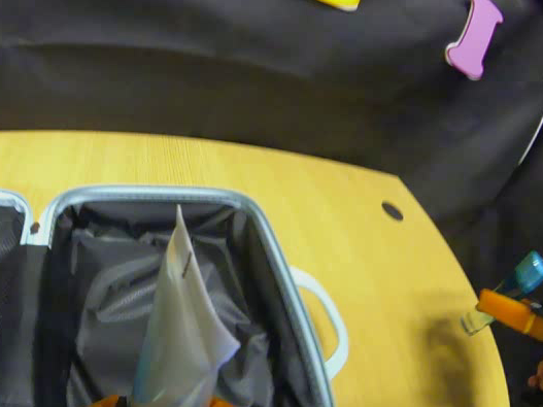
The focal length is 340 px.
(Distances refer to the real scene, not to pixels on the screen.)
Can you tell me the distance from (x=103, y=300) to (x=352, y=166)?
0.595m

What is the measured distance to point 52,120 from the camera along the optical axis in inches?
16.77

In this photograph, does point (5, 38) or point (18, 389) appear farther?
point (5, 38)

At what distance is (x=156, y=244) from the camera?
331 millimetres

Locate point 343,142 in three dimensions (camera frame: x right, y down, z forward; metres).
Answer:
(0.151, -0.139, 0.644)

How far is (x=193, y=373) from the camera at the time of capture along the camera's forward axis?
82mm

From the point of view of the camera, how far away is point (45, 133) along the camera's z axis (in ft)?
1.425

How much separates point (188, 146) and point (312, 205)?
23.2 centimetres

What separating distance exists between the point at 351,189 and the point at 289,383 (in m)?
0.458

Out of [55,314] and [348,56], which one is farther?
[348,56]

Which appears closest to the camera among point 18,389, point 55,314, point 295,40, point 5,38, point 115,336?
point 18,389

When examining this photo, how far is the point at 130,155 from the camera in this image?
1.525 feet

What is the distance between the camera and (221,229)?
1.209 feet

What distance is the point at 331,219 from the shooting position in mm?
516

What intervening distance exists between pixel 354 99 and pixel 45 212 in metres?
0.531

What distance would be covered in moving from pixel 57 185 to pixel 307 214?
14.28 inches

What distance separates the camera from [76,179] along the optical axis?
38.4 centimetres

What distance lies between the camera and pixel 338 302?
385mm

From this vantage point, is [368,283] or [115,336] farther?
[368,283]

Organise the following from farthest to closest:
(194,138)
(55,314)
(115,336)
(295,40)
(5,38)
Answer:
1. (194,138)
2. (295,40)
3. (5,38)
4. (115,336)
5. (55,314)

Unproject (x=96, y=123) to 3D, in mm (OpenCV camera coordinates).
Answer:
(-268, -160, 462)

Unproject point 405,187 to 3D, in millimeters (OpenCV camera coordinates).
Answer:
(354, -61, 808)

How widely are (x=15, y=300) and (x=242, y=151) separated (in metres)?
0.468
